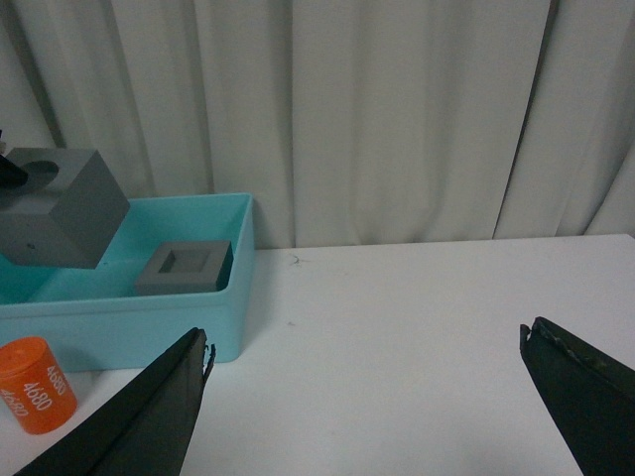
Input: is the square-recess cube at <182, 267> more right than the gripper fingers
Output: no
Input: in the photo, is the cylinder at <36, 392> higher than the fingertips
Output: No.
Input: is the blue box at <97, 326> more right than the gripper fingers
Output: no
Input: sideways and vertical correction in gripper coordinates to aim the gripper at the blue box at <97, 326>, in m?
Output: The in-plane displacement from the gripper axis to the blue box at <97, 326> amounts to 0.224 metres left and 0.193 metres down.
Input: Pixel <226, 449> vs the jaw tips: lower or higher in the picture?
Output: Pixel <226, 449> is lower in the picture.
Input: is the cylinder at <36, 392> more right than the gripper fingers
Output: no
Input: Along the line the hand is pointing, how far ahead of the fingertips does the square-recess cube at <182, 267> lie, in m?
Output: The axial distance from the jaws to the square-recess cube at <182, 267> is 0.309 metres.
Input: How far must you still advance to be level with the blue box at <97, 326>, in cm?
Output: The approach-axis offset between the TCP and the blue box at <97, 326> is 21.4 centimetres.
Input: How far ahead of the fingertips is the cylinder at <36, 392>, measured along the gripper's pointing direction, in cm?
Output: Looking down the gripper's axis, the fingertips are behind the cylinder at <36, 392> by 15.3 centimetres.
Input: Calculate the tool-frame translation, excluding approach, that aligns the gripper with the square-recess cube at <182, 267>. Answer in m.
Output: Aligning the claw with the square-recess cube at <182, 267> in the gripper frame takes 0.169 metres left and 0.187 metres down.
